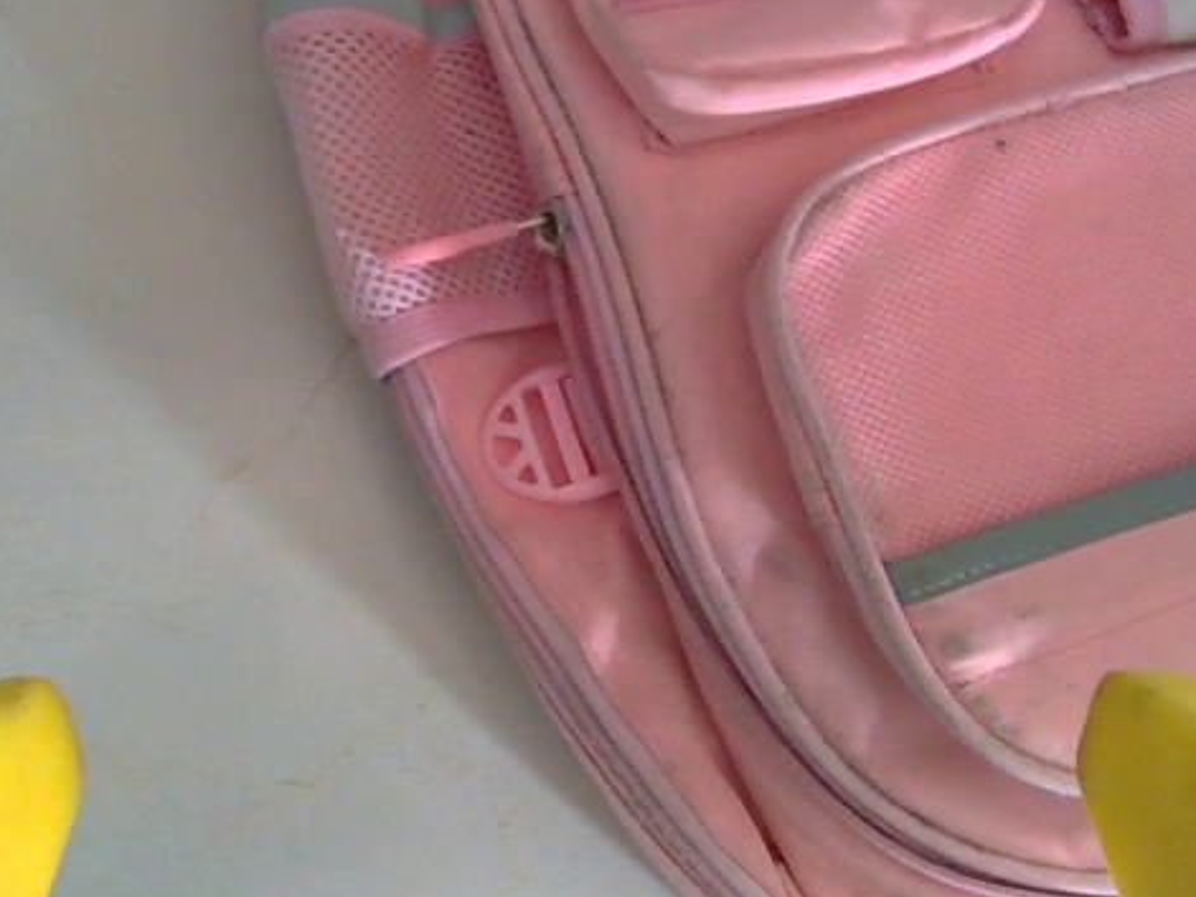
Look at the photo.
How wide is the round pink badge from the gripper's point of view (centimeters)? 2.2 centimetres
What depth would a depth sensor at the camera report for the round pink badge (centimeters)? 23.2 centimetres
